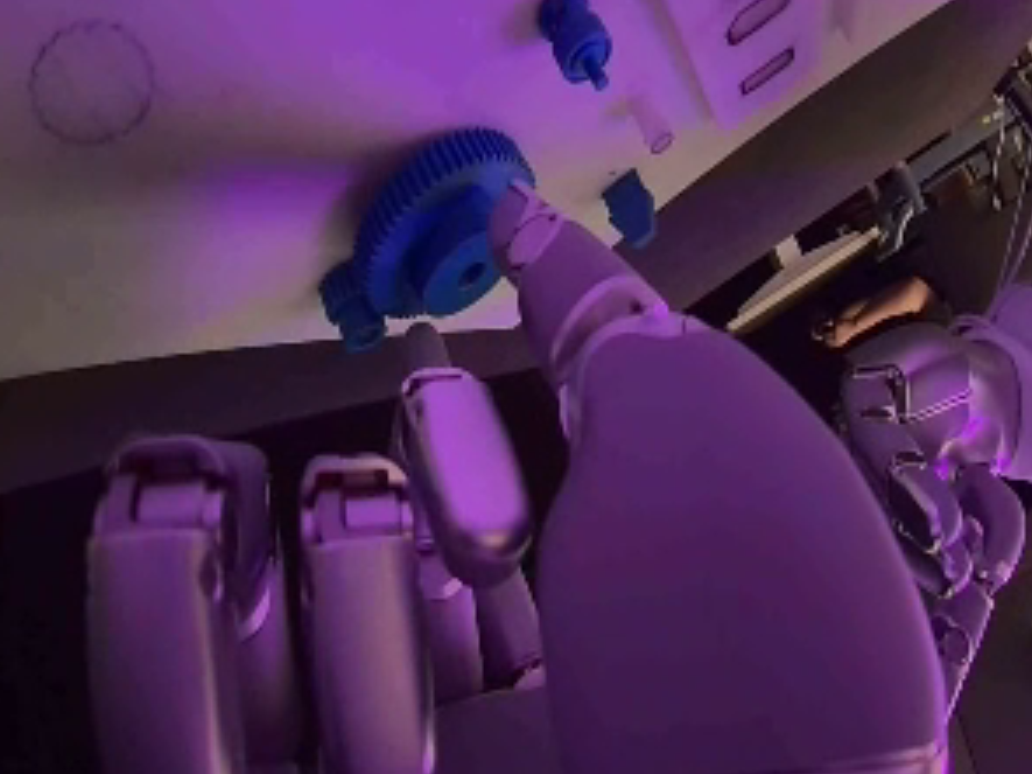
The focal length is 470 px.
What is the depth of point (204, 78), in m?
0.07
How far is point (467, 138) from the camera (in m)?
0.12
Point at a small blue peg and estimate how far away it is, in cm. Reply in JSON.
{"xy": [571, 33], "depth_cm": 9.4}
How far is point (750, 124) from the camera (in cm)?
20.3
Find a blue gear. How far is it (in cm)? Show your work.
Position in the image: (442, 222)
Edges: (372, 301), (520, 152)
Span in pixels = sqrt((520 - 372)**2 + (301 - 152)**2) = 210 px
Physical span ~ 5.7 cm
Depth = focal length * physical span / span in pixels = 470 * 5.7 / 210 = 12.8 cm
